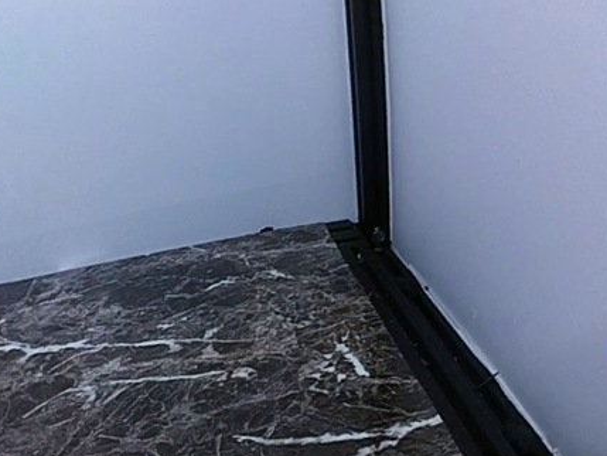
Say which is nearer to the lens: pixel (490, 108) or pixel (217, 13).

pixel (490, 108)

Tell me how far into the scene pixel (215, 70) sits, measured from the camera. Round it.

0.47m

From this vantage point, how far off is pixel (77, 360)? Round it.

0.33m

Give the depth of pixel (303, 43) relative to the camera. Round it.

0.48m

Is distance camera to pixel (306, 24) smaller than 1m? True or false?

true

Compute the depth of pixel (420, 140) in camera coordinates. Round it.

0.42m

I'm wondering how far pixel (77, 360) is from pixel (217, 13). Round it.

0.34m

